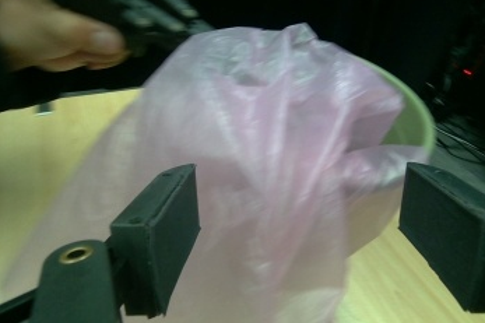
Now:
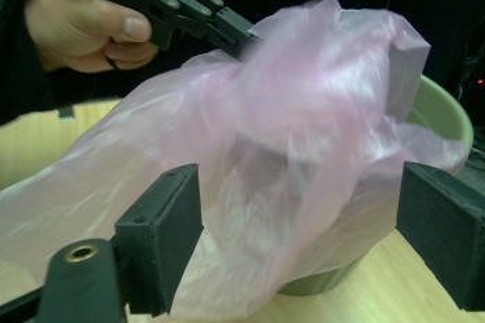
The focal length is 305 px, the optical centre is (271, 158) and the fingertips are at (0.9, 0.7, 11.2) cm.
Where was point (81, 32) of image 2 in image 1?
[49, 42]
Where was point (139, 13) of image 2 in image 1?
[110, 26]
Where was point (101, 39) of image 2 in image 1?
[70, 49]
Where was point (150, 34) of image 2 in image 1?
[123, 45]
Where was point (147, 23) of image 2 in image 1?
[119, 35]
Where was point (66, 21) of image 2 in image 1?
[33, 30]
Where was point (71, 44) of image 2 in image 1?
[39, 50]
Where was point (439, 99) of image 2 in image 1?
[409, 105]
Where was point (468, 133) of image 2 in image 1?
[430, 137]
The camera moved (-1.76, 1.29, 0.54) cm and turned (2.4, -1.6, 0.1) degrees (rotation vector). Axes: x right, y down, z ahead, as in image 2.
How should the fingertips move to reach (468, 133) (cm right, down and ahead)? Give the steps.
In image 1: (430, 137)
Lens distortion: small
With the camera's turn undone = (430, 137) rotated by (-2.4, 1.6, -0.1) degrees = (441, 149)
Parallax in x = 441 - 468 = -27 px
Pixels from centre = 441 - 271 = 170 px
Depth = (focal length × move right - pixels from centre × move ahead) / parallax = (305 × (-1.76) - 170 × 0.54) / (-27) = (-536.8 - 91.8) / (-27) = -628.6 / (-27) = 23.3 cm
Right of the camera ≈ 15.2 cm
Down from the camera ≈ -1.9 cm
Offset = (right, down, depth) - fingertips = (15.2, -1.9, 23.3) - (0.9, 0.7, 11.2) = (14.3, -2.6, 12.1) cm
Between the fingers? no
